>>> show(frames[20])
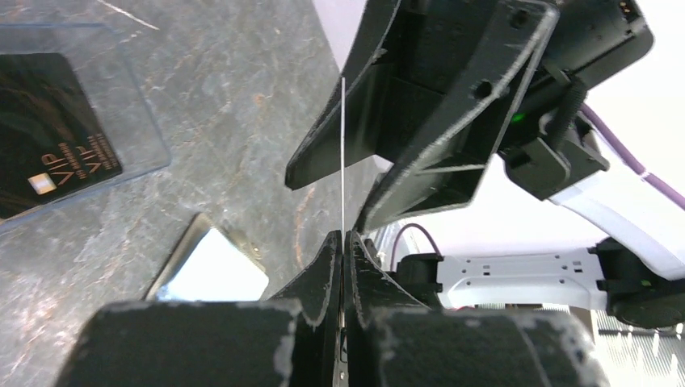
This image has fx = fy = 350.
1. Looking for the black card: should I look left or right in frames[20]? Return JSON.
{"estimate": "left"}
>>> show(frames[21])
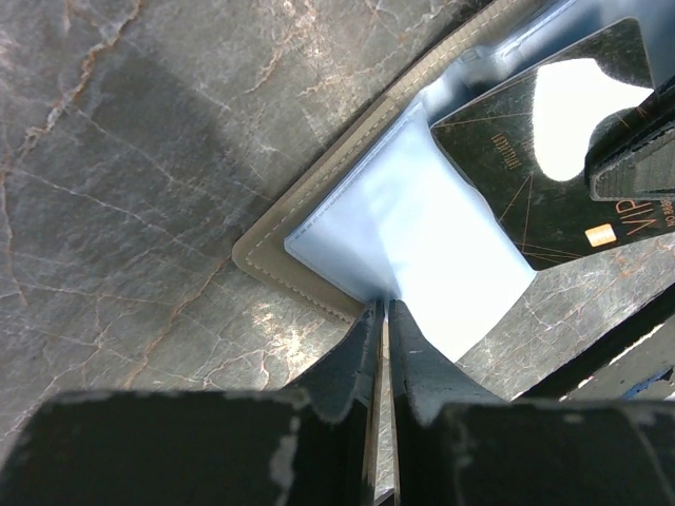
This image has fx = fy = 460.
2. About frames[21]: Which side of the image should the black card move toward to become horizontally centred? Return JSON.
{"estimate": "left"}
